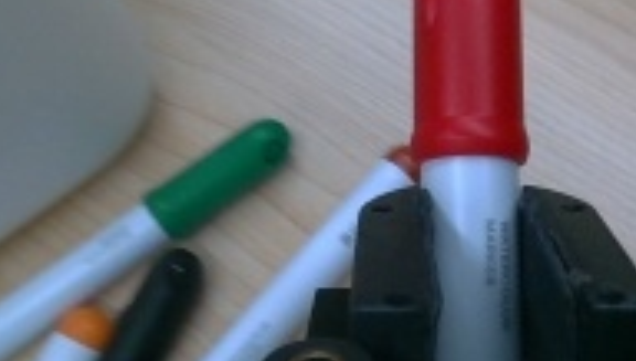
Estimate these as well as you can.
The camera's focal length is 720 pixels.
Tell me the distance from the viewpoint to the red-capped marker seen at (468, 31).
approximately 10.5 centimeters

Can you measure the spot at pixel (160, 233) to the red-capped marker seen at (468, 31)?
approximately 13.6 centimeters

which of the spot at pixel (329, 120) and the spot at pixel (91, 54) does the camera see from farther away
the spot at pixel (329, 120)

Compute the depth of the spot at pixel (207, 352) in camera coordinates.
approximately 21.3 centimeters

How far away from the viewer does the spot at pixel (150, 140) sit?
approximately 24.1 centimeters

